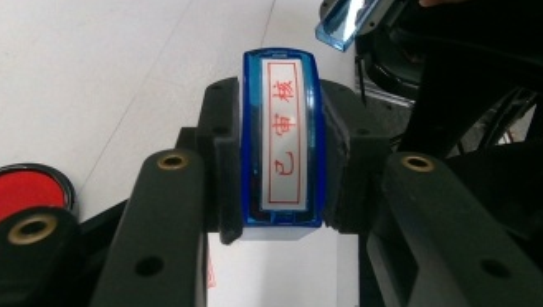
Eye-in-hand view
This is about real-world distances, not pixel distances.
Between the spot at (x=347, y=109) and the spot at (x=76, y=18), the distance is 34.6 cm.
The spot at (x=12, y=60) appears at a camera distance of 29.1 cm.
In this image, the depth of the spot at (x=231, y=51) is roughly 36.6 cm.
